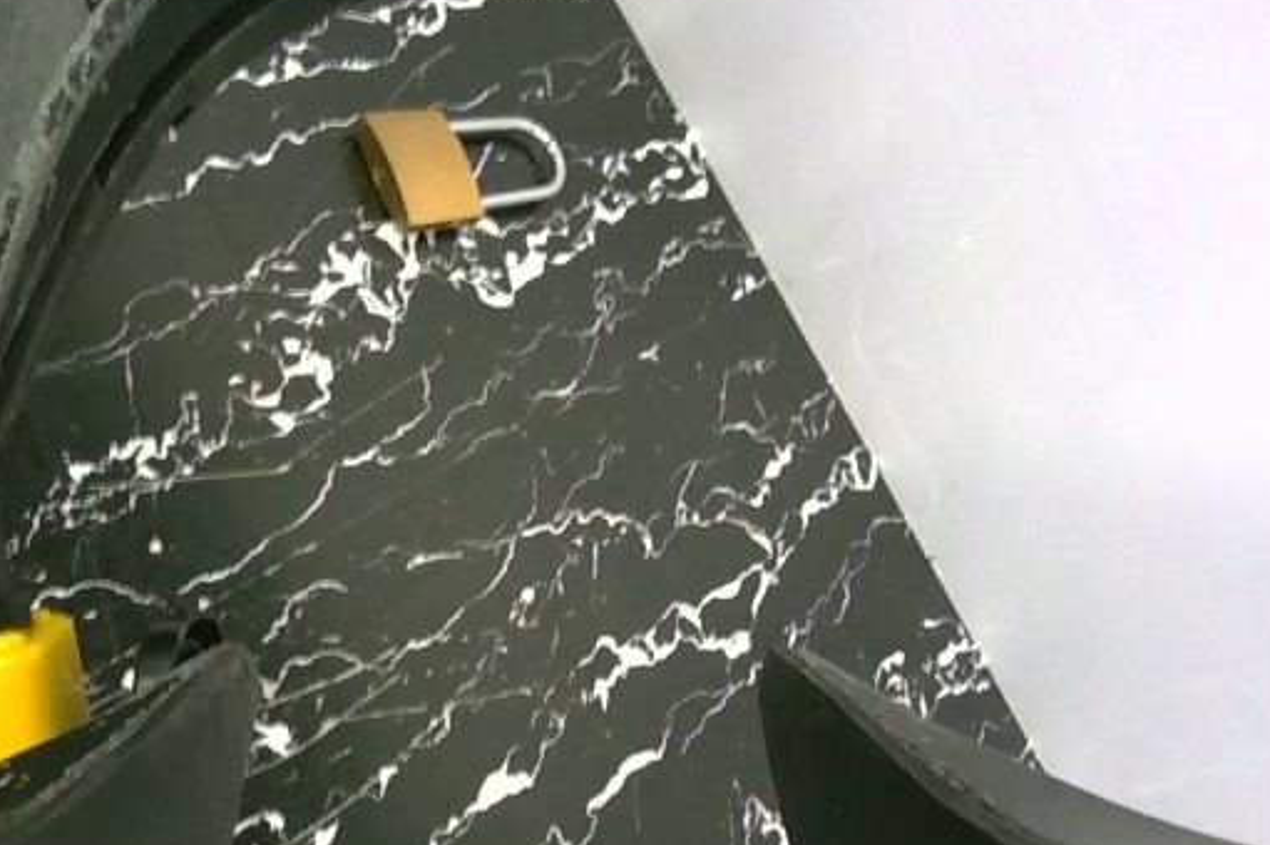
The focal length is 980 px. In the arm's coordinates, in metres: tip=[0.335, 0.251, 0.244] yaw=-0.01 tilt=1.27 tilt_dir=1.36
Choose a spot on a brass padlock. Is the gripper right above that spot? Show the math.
Brass padlock: at (416, 157)
Where the gripper would land: (147, 776)
Offset right in the image ≈ 0.080 m
Offset up in the image ≈ 0.277 m
Image right, in the arm's axes = (cos(yaw), sin(yaw)) = (cos(-0.01), sin(-0.01)) = (1.000, -0.010)
Image up, in the arm's axes = (-sin(yaw), cos(yaw)) = (0.010, 1.000)
Move = offset right × image right + offset up × image up = 0.080 × (1.000, -0.010) + 0.277 × (0.010, 1.000) = (0.083, 0.276) m
Target = tip + move = (0.335, 0.251) + (0.083, 0.276) = (0.418, 0.527) m
Length of the move = √(0.083² + 0.276²) = 0.288 m
Lined up (within 0.02 m)? 0.288 ≥ 0.02, so no
